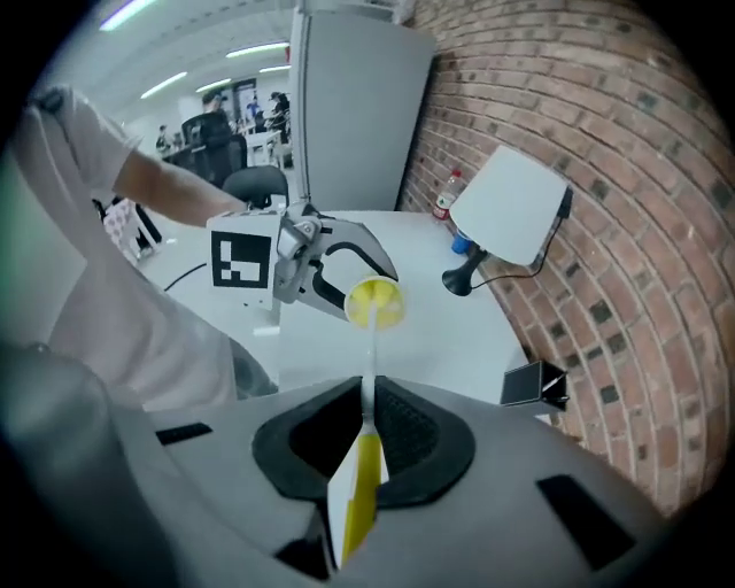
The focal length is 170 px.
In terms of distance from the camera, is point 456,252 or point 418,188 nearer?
point 456,252

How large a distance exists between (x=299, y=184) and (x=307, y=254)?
785 mm

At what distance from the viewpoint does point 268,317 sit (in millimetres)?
1141

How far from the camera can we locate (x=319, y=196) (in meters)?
0.809

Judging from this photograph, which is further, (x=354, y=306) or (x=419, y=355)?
(x=419, y=355)

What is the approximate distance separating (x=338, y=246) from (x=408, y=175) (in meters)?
0.960

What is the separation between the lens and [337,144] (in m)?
0.617

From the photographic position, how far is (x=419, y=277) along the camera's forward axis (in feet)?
1.561

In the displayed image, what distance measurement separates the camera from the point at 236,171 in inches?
30.75

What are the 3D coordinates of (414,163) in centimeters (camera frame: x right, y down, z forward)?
(23.5, -68.2, 79.4)

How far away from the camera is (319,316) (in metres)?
0.373

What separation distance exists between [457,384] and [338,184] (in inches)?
36.37

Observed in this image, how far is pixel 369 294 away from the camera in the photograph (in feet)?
0.666

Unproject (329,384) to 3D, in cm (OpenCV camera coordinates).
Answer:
(-2.4, 5.5, 9.3)

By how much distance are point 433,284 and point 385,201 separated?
668mm

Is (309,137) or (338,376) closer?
(338,376)

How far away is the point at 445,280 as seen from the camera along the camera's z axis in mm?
471
